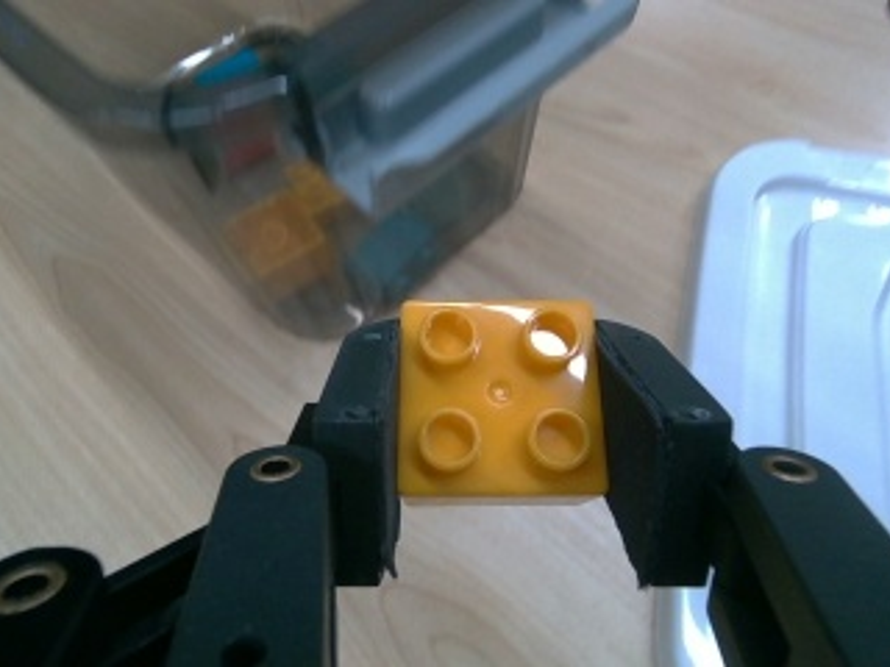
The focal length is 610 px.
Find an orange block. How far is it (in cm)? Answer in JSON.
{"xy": [499, 368], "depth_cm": 9.7}
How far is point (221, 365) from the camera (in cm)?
23.1
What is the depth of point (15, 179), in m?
0.29
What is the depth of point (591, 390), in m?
0.10
